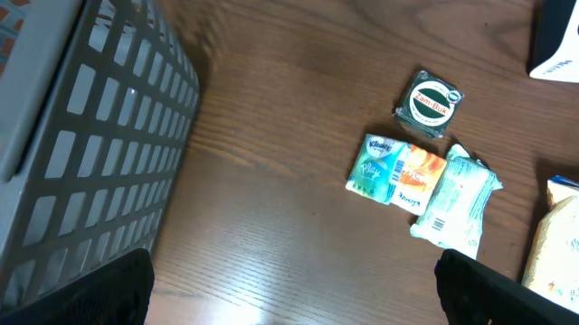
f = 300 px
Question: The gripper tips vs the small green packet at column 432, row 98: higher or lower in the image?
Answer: lower

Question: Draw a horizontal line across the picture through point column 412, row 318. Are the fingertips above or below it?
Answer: above

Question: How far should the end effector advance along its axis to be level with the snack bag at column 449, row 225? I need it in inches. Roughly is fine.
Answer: 8 in

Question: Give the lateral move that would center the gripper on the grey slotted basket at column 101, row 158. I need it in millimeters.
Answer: left by 127 mm

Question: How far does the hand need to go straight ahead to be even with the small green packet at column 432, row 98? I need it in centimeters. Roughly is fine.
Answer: 29 cm

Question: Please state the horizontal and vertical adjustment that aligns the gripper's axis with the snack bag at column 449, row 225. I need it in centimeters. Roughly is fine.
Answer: right by 19 cm, down by 15 cm

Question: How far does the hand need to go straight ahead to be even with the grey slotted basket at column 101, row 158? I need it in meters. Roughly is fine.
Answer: 0.11 m

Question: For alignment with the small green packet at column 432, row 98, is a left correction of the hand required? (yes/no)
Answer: no

